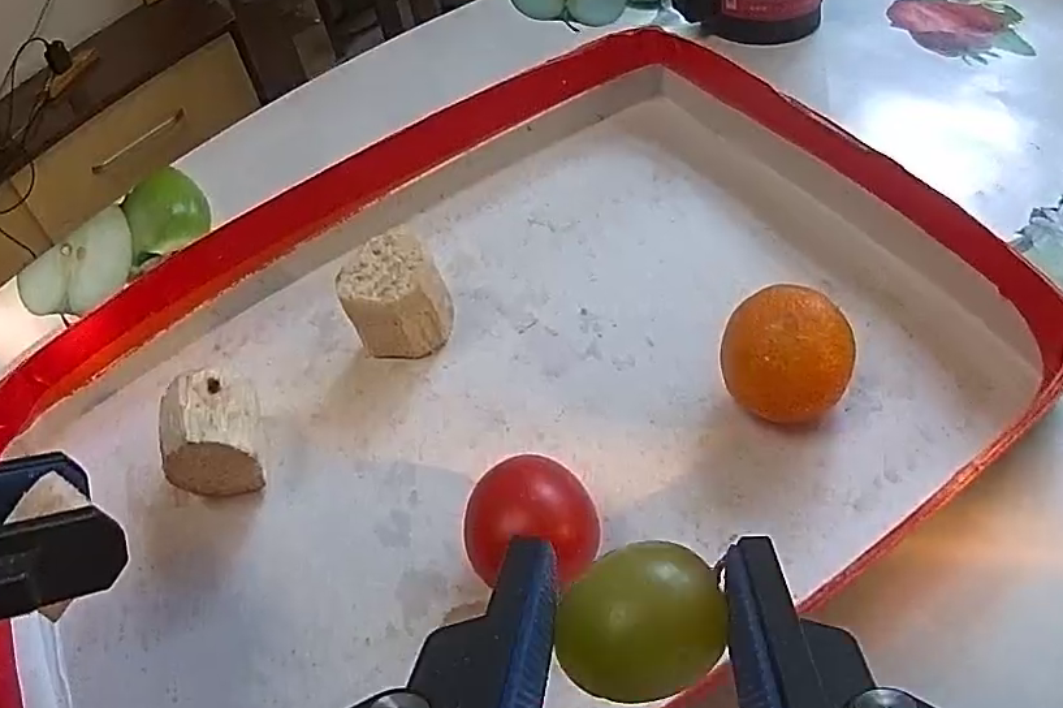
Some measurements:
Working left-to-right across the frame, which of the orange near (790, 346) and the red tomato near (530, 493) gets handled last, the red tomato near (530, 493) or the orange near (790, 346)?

the orange

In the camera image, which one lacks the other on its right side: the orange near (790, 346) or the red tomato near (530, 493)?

the orange

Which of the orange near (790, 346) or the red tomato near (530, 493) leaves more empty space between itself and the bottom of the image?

the orange

